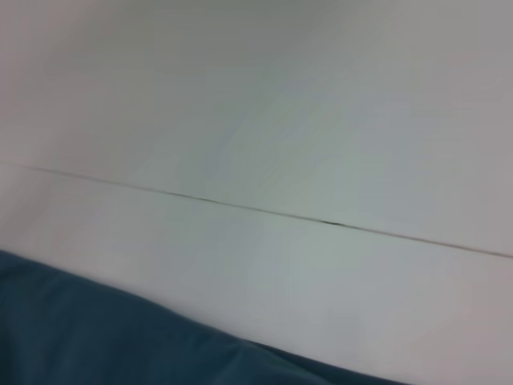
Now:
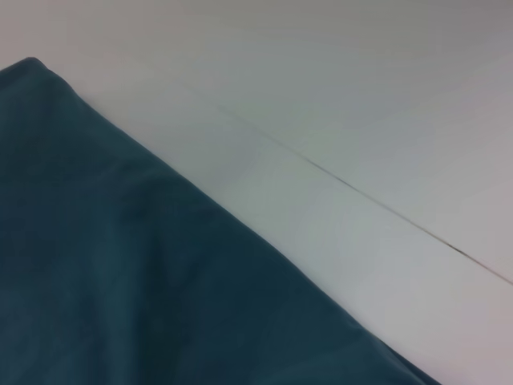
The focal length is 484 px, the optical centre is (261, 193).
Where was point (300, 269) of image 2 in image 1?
[179, 307]
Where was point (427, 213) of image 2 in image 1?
[298, 198]
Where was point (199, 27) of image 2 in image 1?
[36, 105]
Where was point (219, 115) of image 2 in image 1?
[68, 183]
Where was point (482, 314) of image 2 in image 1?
[372, 276]
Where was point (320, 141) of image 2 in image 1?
[178, 169]
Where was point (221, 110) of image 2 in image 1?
[70, 176]
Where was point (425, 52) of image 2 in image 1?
[265, 49]
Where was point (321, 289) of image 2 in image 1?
[204, 318]
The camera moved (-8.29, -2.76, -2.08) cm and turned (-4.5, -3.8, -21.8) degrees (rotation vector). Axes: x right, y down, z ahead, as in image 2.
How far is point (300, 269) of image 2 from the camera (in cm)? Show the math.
In image 1: (179, 307)
Lens distortion: small
With the camera's turn undone = (179, 307) rotated by (4.5, 3.8, 21.8) degrees = (183, 236)
Disparity in x = 183 - 300 = -117 px
Pixels from centre = 183 - 261 = -78 px
Depth = (focal length × move right - pixels from centre × move ahead) / disparity = (484 × (-8.29) - (-78) × (-2.08)) / (-117) = (-4012.36 - 162.24) / (-117) = -4174.6 / (-117) = 35.7 cm
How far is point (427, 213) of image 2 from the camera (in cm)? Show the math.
In image 1: (298, 198)
Lens distortion: small
With the camera's turn undone = (298, 198) rotated by (4.5, 3.8, 21.8) degrees = (332, 180)
Disparity in x = 332 - 427 = -95 px
Pixels from centre = 332 - 261 = 71 px
Depth = (focal length × move right - pixels from centre × move ahead) / disparity = (484 × (-8.29) - 71 × (-2.08)) / (-95) = (-4012.36 - (-147.68)) / (-95) = -3864.68 / (-95) = 40.7 cm
